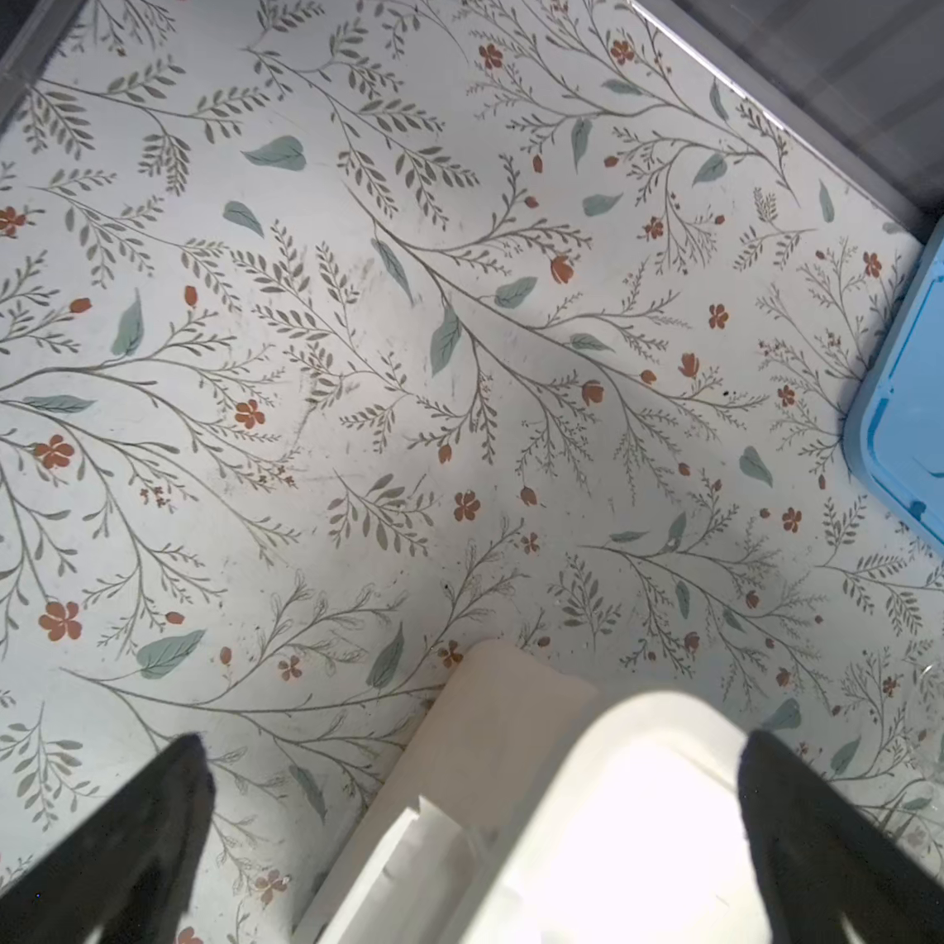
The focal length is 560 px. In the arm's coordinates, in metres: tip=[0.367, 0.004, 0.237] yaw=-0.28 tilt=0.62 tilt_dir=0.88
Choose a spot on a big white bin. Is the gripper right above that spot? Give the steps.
Big white bin: at (550, 825)
Where the gripper would land: (357, 586)
Offset right in the image ≈ 0.038 m
Offset up in the image ≈ -0.040 m
Image right, in the arm's axes = (cos(yaw), sin(yaw)) = (cos(-0.28), sin(-0.28)) = (0.961, -0.276)
Image up, in the arm's axes = (-sin(yaw), cos(yaw)) = (0.276, 0.961)
Move = offset right × image right + offset up × image up = 0.038 × (0.961, -0.276) + (-0.040) × (0.276, 0.961) = (0.025, -0.049) m
New position = tip + move = (0.367, 0.004) + (0.025, -0.049) = (0.392, -0.045) m
Distance to move = √(0.025² + (-0.049)²) = 0.055 m
Lined up (within 0.02 m)? 0.055 ≥ 0.02, so no
